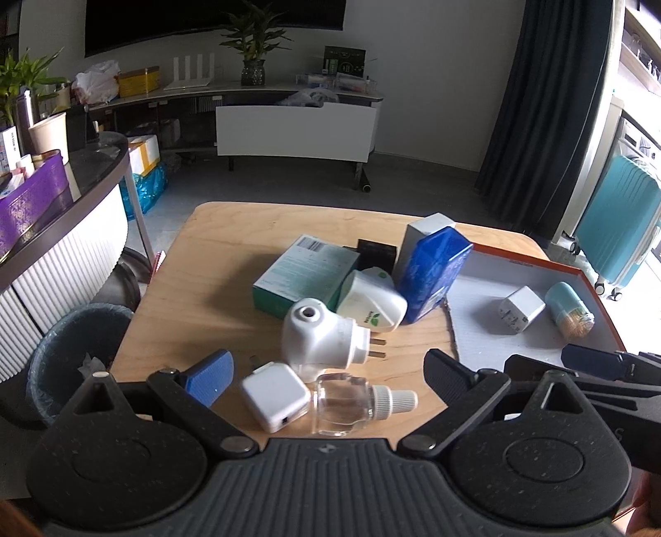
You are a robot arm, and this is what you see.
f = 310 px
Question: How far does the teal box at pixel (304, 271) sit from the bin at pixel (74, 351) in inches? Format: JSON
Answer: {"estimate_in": 17.2}

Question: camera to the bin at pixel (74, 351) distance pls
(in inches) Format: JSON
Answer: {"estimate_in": 15.1}

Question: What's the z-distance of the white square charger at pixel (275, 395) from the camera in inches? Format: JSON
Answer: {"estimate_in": 7.7}

